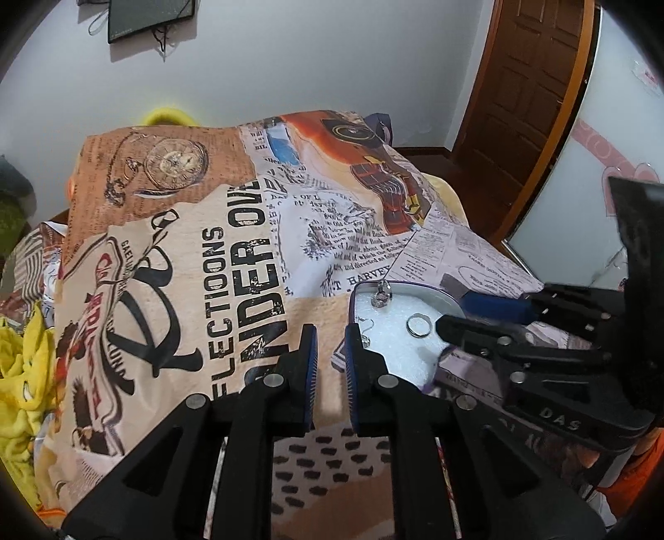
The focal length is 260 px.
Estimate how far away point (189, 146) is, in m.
0.396
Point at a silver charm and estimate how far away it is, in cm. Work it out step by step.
Pixel: (381, 298)
Edges: (377, 308), (388, 283)
Size in the image = √((388 − 377)² + (308 − 283)²) = 27 px
Physical size ≈ 2.3 cm
Distance = focal length × physical size / size in the image = 260 × 2.3 / 27 = 22.1 cm
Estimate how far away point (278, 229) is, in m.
0.263
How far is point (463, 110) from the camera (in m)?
1.550
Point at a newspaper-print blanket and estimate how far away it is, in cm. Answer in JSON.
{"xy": [206, 242], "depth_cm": 23.4}
